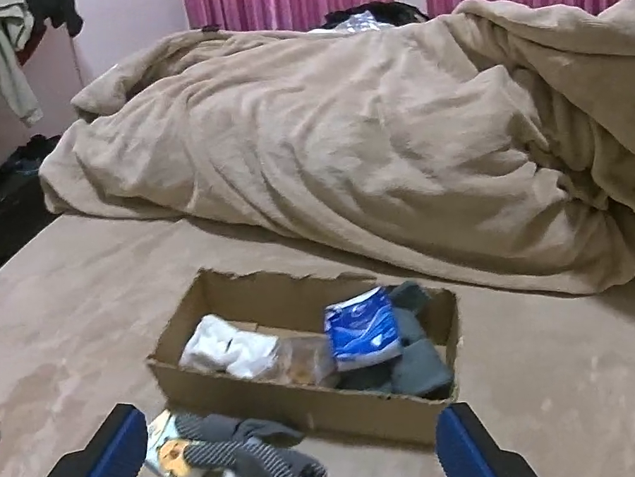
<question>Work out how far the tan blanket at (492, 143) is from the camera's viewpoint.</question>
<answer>Approx. 39.8 centimeters.</answer>
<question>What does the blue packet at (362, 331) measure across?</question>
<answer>Approx. 5.6 centimeters.</answer>
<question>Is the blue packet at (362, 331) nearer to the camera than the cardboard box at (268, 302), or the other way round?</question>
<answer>The blue packet.</answer>
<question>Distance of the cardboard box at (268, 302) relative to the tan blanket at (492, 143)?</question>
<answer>Approx. 28.5 centimeters.</answer>
